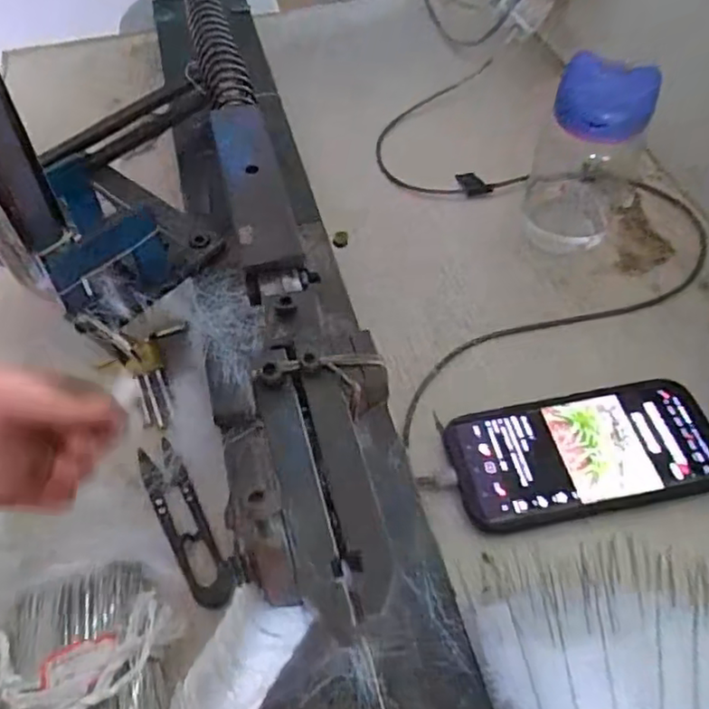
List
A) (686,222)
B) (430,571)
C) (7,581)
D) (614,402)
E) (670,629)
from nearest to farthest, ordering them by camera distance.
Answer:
(670,629) → (430,571) → (7,581) → (614,402) → (686,222)

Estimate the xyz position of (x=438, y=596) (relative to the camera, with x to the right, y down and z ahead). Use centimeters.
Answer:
(4.2, 12.1, 30.6)

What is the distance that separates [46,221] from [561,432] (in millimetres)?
331

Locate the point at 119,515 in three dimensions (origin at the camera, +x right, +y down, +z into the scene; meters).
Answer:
(-0.144, 0.099, 0.376)

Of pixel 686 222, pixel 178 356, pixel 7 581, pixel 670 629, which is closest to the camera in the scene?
pixel 670 629

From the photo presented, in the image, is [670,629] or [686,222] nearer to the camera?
[670,629]

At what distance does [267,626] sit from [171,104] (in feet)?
1.460

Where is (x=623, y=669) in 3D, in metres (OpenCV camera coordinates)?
(0.108, 0.126, 0.244)

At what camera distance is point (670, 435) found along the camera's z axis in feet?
1.305

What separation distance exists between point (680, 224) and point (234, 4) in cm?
51.9

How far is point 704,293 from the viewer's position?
1.581 feet

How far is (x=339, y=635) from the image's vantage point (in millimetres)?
293

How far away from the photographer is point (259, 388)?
24.9 cm

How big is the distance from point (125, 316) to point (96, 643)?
19.1 cm

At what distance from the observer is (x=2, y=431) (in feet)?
0.904

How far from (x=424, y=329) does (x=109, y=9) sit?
0.898 meters

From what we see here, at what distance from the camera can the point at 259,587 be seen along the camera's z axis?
0.214m

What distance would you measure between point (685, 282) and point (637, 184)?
0.122 m

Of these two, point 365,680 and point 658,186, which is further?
point 658,186

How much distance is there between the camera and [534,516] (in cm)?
36.8

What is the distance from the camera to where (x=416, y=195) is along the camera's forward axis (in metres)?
0.562

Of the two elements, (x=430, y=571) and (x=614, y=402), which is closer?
(x=430, y=571)

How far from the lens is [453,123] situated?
656 millimetres
